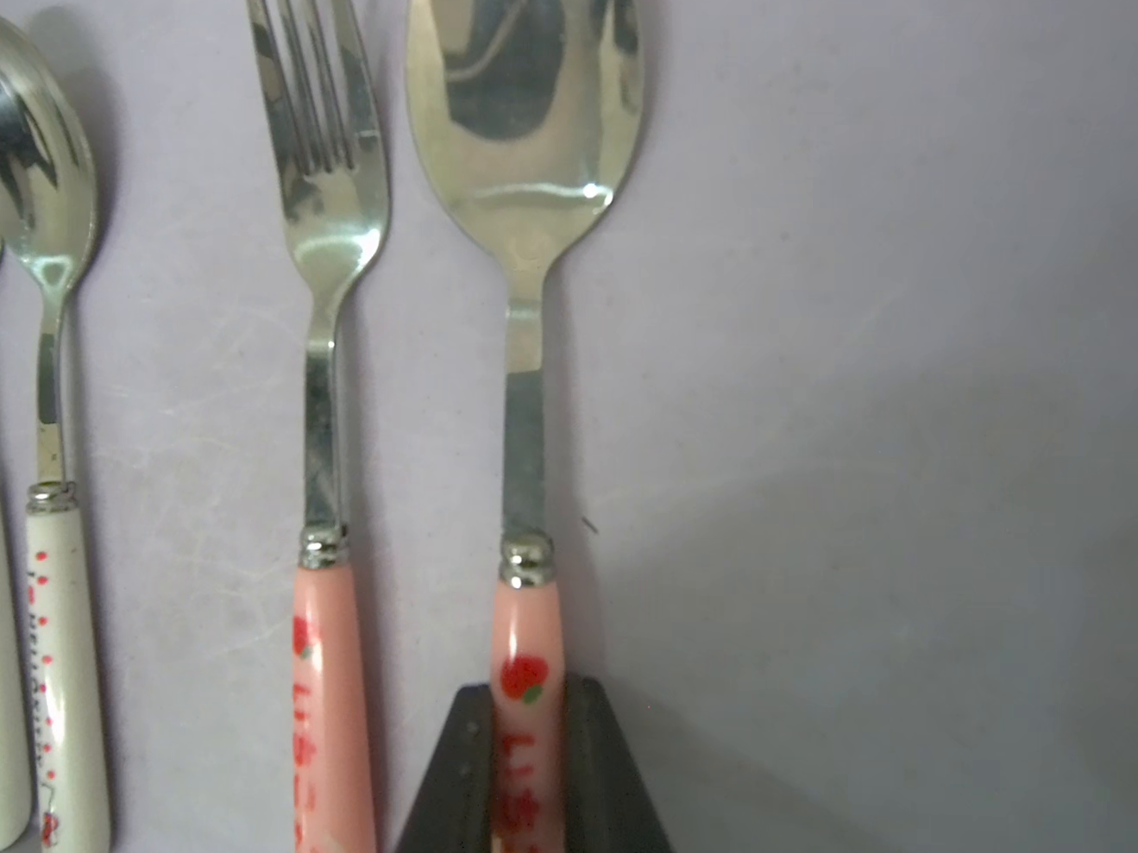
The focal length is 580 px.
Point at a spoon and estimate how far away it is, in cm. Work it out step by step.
Pixel: (15, 119)
Edge pixels: (8, 22), (110, 846)
Size in pixels = sqrt((110 - 8)^2 + (846 - 22)^2) = 830 px
Real size ≈ 16.8 cm
Distance from the camera = focal length * real size / size in pixels = 580 * 16.8 / 830 = 11.7 cm
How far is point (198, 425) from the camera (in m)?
0.12
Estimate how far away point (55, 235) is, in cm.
12.4
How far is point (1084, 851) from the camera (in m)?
0.07
